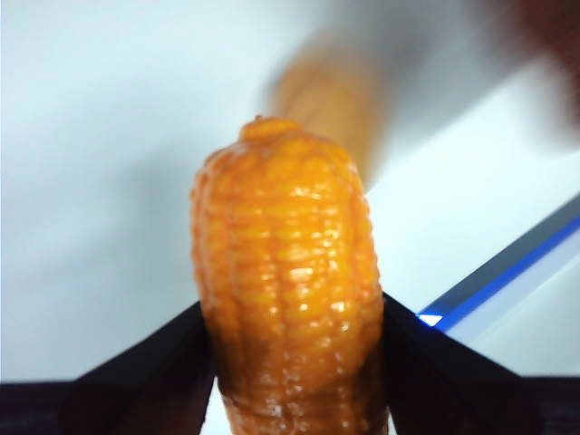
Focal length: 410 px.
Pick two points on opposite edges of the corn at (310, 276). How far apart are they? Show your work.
Physical size ≈ 4.4 cm
Opposite edges: (199, 294), (375, 266)
Size in the image = √((375 - 199)² + (294 - 266)²) = 178 px
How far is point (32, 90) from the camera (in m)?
0.246
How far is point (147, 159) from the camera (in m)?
0.262
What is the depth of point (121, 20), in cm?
25.9
